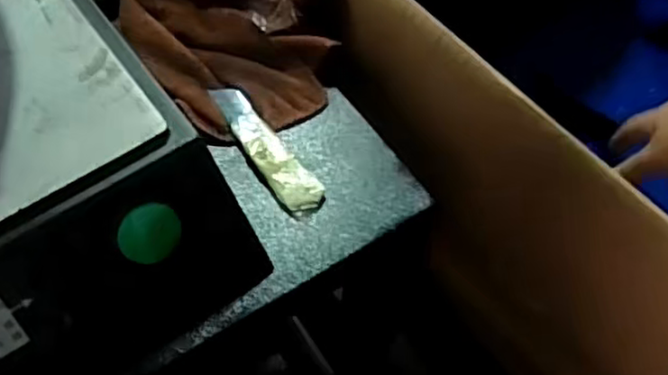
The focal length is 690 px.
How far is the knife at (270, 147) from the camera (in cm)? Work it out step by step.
Opposite edges: (210, 90), (315, 209)
Real size across the line of sight: about 10.0 cm
Apparent size = sqrt((315 - 210)^2 + (209 - 90)^2) = 159 px
Distance = focal length * real size / apparent size = 690 * 10.0 / 159 = 43.4 cm
